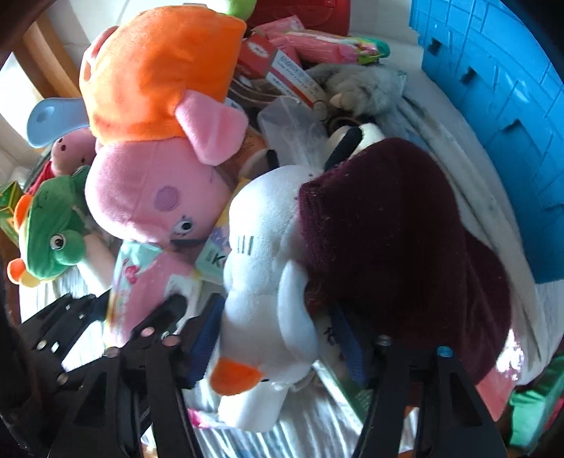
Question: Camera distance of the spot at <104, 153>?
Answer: Somewhere near 0.095 m.

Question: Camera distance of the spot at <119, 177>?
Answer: Somewhere near 0.099 m.

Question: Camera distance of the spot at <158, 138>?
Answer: Somewhere near 0.101 m.

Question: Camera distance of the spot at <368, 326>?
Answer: Somewhere near 0.080 m.

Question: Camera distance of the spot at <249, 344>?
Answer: Somewhere near 0.092 m.

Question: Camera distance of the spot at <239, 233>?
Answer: Somewhere near 0.101 m.

